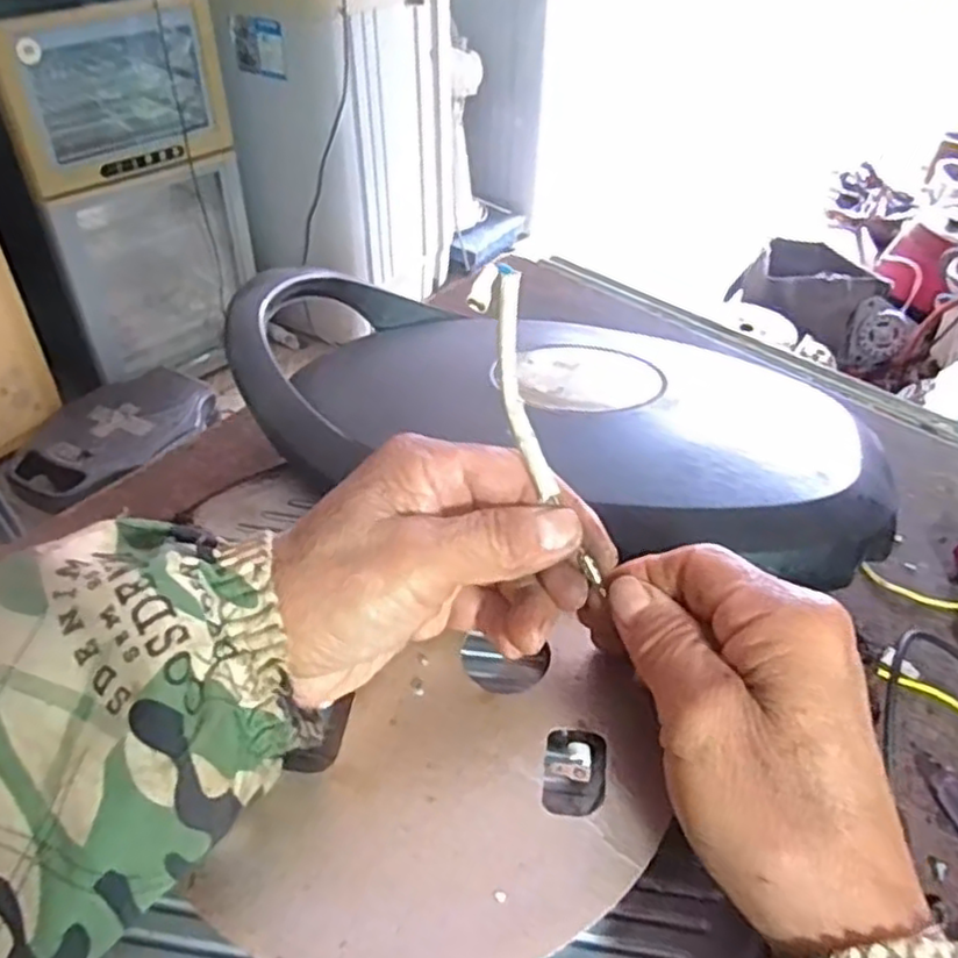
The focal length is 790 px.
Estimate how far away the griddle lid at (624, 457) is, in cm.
44.3
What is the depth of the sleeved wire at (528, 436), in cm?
27.7
